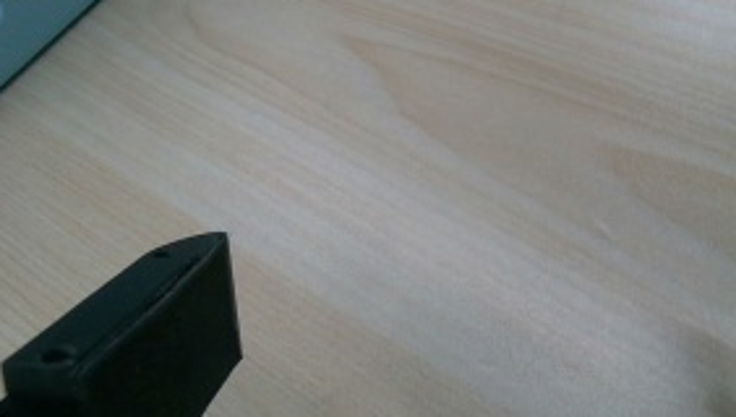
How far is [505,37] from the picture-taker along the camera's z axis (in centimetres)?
15.8

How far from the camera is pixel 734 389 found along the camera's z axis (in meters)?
0.10

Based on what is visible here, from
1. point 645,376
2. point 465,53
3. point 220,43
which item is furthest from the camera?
point 220,43

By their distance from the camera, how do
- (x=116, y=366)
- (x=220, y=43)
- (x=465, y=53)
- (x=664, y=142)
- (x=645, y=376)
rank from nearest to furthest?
1. (x=116, y=366)
2. (x=645, y=376)
3. (x=664, y=142)
4. (x=465, y=53)
5. (x=220, y=43)

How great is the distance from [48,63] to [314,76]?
0.10m

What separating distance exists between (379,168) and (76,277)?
8.4cm

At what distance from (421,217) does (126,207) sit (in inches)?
3.27

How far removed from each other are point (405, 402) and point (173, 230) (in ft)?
0.26

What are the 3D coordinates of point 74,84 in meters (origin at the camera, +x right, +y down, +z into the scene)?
(-0.094, -0.040, 0.196)

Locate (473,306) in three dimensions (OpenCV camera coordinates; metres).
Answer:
(0.024, 0.022, 0.124)

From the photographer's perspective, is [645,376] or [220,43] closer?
[645,376]

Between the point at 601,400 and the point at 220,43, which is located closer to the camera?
the point at 601,400

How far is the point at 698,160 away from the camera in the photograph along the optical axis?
12.5 centimetres

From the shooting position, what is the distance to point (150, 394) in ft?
0.23

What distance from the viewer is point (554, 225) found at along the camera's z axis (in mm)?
127

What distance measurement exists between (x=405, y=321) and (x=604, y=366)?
4.3 cm

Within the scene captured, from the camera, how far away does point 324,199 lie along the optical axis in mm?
148

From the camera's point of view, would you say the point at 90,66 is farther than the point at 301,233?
Yes

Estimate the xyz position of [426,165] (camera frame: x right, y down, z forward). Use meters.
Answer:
(0.015, -0.011, 0.145)

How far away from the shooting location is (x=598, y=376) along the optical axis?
10.9 cm

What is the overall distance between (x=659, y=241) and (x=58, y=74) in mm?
192

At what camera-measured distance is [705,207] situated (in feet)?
0.39

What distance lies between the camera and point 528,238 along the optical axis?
128mm
